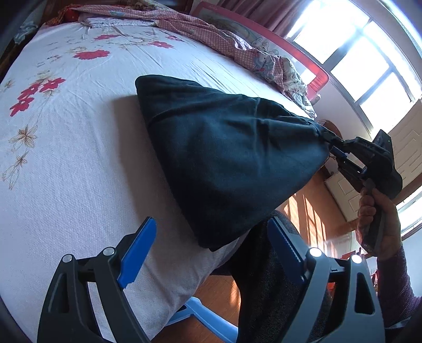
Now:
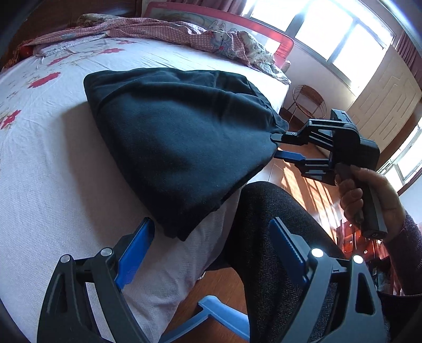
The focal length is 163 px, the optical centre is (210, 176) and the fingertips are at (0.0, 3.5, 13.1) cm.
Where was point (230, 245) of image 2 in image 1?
[240, 257]
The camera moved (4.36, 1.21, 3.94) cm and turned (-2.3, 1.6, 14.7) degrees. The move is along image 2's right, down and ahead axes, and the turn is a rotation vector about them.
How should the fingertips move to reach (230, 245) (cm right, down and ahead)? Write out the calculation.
Same point in image 1: (240, 257)
Lens distortion: too large to triangulate
Depth ≈ 21.7 cm
Right of the camera ≈ 2.8 cm
Down from the camera ≈ 9.8 cm
From the fingertips = (right, down, depth) − fingertips = (2.8, 9.8, 21.7) − (0.0, 3.5, 13.1) = (2.8, 6.3, 8.6) cm
Between the fingers? no
